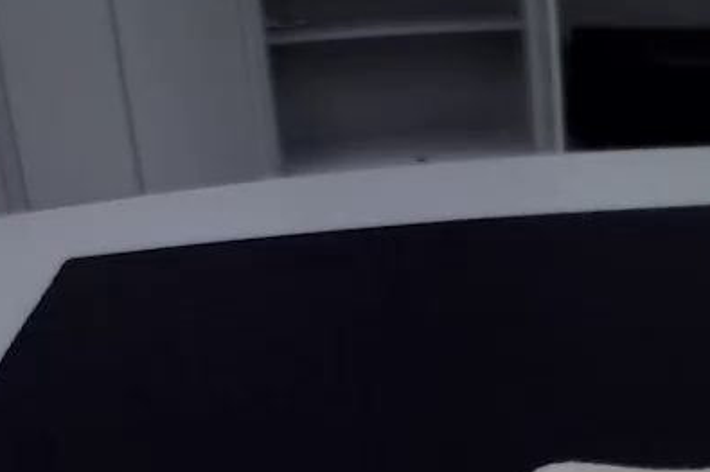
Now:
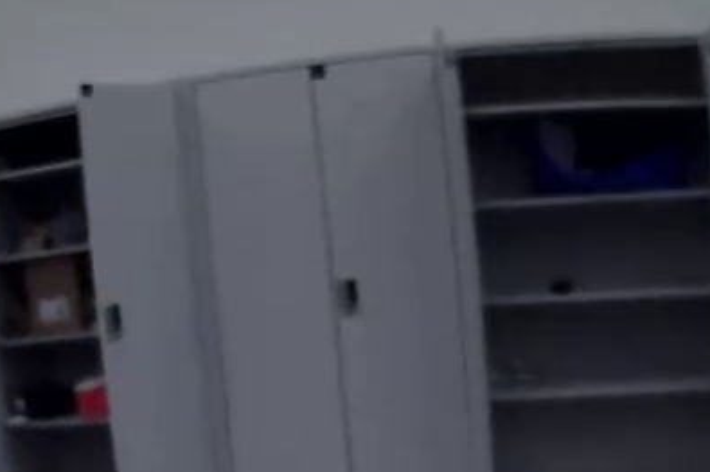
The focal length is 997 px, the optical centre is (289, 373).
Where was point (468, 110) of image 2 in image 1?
out of view
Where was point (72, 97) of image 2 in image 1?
out of view
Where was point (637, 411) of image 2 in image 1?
[423, 52]
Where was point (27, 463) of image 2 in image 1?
out of view
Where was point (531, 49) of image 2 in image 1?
out of view
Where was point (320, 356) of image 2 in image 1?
[93, 15]
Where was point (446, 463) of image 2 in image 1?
[227, 108]
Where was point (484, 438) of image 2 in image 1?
[264, 80]
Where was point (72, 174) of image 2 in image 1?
out of view
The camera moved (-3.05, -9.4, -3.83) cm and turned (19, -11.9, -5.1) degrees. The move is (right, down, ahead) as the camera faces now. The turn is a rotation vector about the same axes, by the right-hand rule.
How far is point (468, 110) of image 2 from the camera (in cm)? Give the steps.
Match in image 1: out of view, so can't triangulate
Depth by eye ~ 351.4 cm
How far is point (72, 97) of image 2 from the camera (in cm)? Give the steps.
Match in image 1: out of view, so can't triangulate
Depth by eye ~ 407.2 cm
